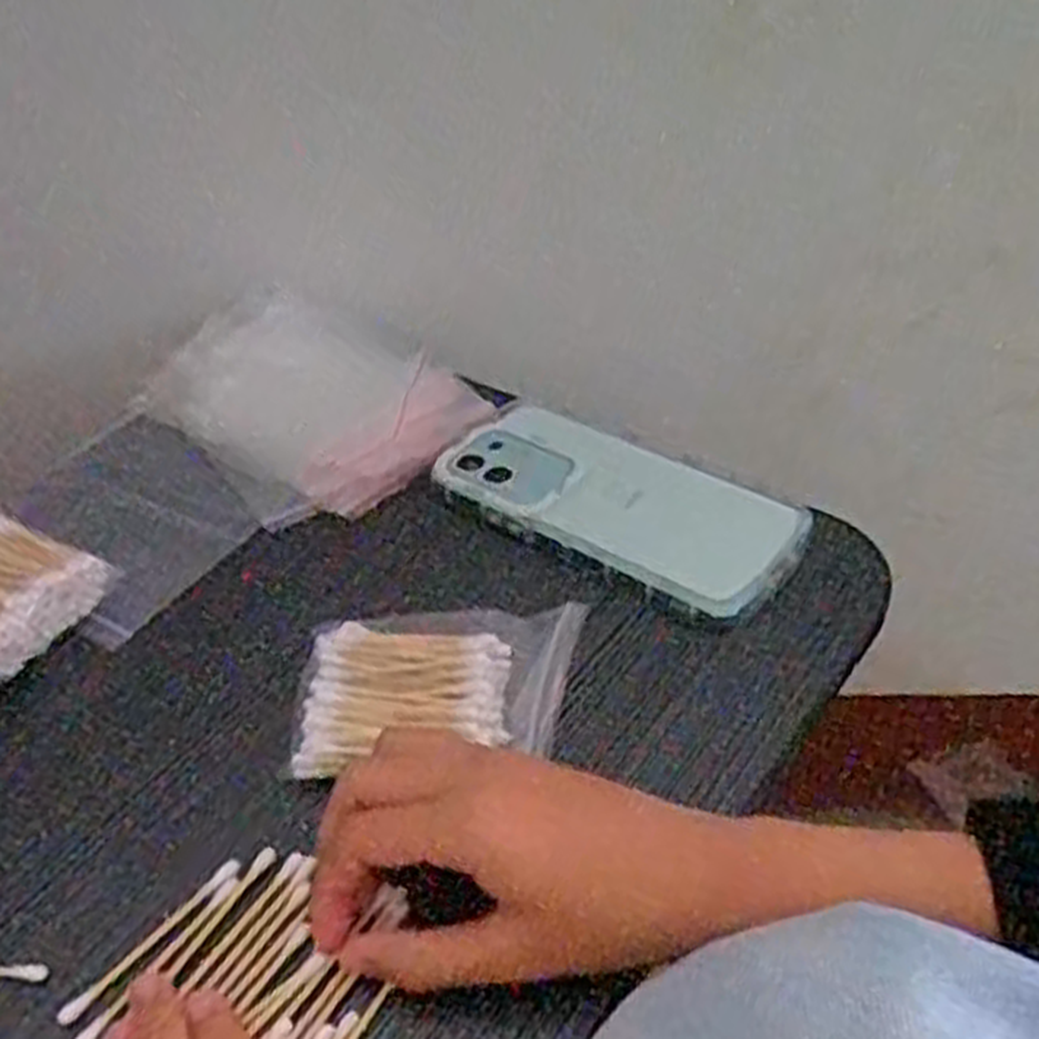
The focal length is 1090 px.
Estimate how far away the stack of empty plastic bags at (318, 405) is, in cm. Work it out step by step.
Opposite edges: (139, 400), (494, 412)
True span across the view ≈ 18.5 cm
Span in pixels = √((494 − 139)² + (412 − 400)²) = 355 px
Distance = focal length × true span / span in pixels = 1090 × 18.5 / 355 = 56.8 cm
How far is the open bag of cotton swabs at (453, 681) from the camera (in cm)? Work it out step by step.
Opposite edges: (295, 704), (566, 675)
True span across the view ≈ 10.4 cm
Span in pixels = √((566 − 295)² + (704 − 675)²) = 273 px
Distance = focal length × true span / span in pixels = 1090 × 10.4 / 273 = 41.5 cm
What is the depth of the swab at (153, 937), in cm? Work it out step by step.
Opposite edges: (58, 1024), (238, 861)
True span across the view ≈ 7.9 cm
Span in pixels = √((238 − 58)² + (1024 − 861)²) = 243 px
Distance = focal length × true span / span in pixels = 1090 × 7.9 / 243 = 35.4 cm
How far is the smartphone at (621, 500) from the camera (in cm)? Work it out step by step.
Opposite edges: (450, 445), (787, 576)
True span across the view ≈ 16.3 cm
Span in pixels = √((787 − 450)² + (576 − 445)²) = 362 px
Distance = focal length × true span / span in pixels = 1090 × 16.3 / 362 = 49.1 cm
